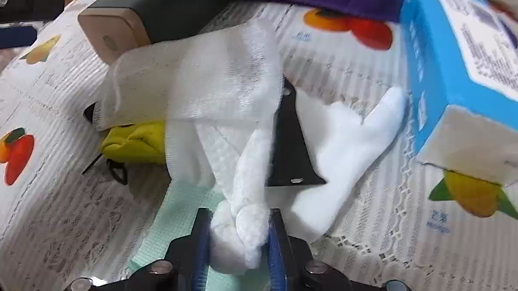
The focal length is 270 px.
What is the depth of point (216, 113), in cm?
12.9
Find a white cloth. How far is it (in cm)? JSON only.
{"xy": [245, 200], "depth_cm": 11.8}
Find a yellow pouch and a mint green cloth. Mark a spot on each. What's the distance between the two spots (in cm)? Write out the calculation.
Yellow pouch: pixel (138, 139), depth ≈ 13.4 cm
Mint green cloth: pixel (181, 226), depth ≈ 13.1 cm
Difference across the image ≈ 5.0 cm
Depth difference = 13.4 - 13.1 = 0.3 cm
Distance = √(difference across the image² + depth difference²) = √(5.0² + 0.3²) = 5.0 cm
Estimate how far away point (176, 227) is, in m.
0.131
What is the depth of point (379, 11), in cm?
19.9
